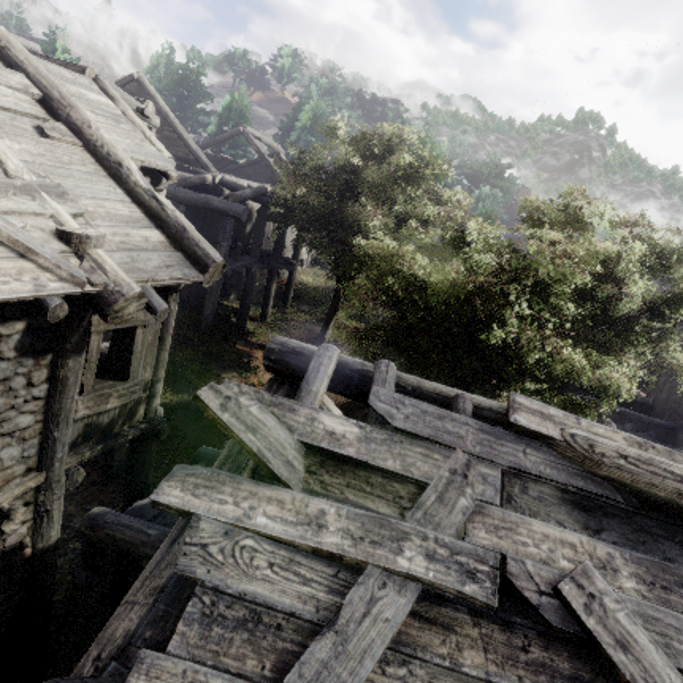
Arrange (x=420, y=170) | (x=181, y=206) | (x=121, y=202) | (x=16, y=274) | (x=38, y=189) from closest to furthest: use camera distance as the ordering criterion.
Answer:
(x=16, y=274)
(x=38, y=189)
(x=121, y=202)
(x=420, y=170)
(x=181, y=206)

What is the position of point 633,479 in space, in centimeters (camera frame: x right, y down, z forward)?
(258, 120, 437)

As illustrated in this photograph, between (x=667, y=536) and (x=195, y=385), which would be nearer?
(x=667, y=536)

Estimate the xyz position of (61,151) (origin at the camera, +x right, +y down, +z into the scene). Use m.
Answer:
(-4.39, -3.03, 8.20)

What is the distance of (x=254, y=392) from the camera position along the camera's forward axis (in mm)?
4596

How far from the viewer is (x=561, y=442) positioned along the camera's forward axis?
462 centimetres

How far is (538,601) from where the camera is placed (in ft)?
11.9

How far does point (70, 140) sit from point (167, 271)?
310 centimetres

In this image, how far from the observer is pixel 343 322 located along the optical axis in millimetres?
24177

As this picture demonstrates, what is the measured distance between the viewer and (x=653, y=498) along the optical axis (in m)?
4.32

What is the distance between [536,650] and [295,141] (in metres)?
51.4

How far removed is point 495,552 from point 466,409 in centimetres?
134

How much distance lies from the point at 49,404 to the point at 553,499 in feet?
20.5

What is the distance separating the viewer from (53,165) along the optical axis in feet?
25.4

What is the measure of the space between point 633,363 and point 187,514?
13275mm

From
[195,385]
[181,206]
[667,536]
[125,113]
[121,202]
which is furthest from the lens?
[181,206]

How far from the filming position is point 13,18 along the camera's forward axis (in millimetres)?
80536

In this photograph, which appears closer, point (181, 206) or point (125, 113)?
point (125, 113)

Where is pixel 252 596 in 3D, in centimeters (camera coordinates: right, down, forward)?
(-56, 164, 350)

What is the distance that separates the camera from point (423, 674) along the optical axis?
11.0 feet

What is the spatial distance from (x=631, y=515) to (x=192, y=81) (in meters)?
50.7

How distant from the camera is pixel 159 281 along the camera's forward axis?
749cm
